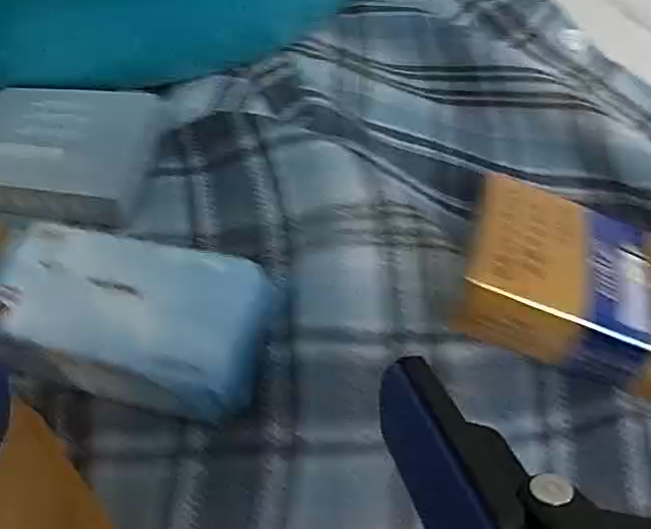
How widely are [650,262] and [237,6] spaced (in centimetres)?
15.8

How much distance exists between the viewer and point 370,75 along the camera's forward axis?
0.831 ft

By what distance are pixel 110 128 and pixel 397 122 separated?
0.110m

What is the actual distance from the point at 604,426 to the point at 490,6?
0.692 ft

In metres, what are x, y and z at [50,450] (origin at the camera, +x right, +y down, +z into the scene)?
(-0.065, 0.047, 0.136)

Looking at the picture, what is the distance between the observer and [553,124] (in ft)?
0.709

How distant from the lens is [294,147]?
0.203m

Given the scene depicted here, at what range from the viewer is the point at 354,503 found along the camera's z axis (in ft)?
0.487

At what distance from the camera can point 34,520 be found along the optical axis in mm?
123

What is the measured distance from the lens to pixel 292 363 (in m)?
0.165

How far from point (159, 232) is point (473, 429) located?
132mm

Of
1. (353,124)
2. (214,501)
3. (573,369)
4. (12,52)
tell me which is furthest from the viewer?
(353,124)

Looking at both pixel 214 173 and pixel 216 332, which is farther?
pixel 214 173

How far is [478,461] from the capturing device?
0.284 ft

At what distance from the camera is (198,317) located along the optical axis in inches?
5.96

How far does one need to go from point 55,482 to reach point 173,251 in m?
0.069

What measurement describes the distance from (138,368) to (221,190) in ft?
0.261

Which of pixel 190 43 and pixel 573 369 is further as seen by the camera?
pixel 190 43

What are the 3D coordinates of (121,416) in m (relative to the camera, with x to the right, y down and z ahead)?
(-0.053, 0.041, 0.155)

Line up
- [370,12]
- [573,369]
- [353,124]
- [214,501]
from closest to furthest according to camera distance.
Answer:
1. [214,501]
2. [573,369]
3. [353,124]
4. [370,12]

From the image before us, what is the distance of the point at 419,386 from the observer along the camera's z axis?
103 millimetres

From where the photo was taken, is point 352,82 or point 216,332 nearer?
point 216,332

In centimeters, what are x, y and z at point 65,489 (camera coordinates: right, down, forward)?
(-5.8, 5.4, 12.8)
